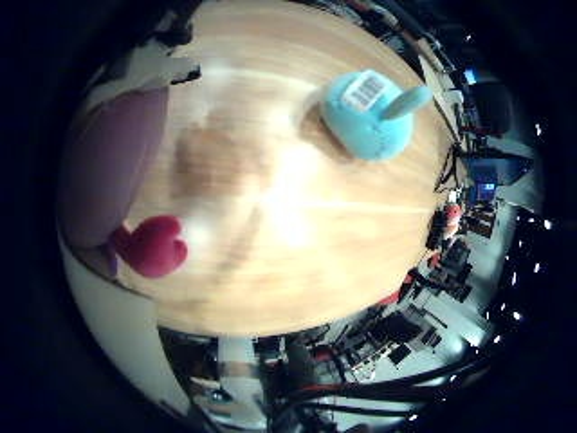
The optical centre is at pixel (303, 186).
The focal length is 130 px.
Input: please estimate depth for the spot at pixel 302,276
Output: 20.7 centimeters
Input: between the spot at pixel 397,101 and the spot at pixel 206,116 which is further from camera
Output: the spot at pixel 206,116
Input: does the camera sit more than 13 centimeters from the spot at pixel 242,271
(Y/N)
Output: Y
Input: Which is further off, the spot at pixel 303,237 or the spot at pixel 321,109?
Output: the spot at pixel 303,237
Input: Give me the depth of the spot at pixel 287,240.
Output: 18.5 centimeters
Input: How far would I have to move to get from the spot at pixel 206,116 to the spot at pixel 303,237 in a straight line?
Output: 20.3 centimeters
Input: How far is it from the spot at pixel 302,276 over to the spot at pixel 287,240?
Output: 7.8 centimeters
